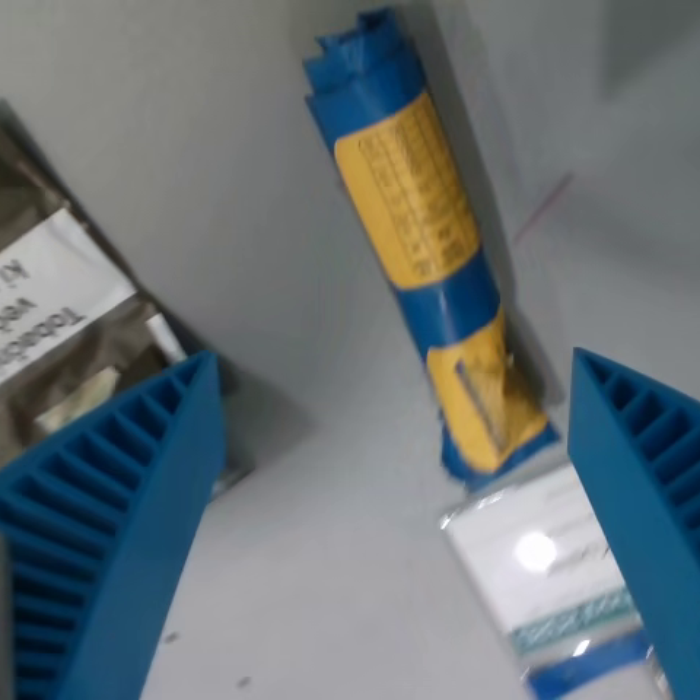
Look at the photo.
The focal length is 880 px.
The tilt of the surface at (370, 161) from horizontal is 28°.
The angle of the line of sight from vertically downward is 22°.
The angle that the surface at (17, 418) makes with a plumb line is 66°.
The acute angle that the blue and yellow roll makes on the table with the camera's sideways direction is 67°.
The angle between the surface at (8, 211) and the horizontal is 4°.
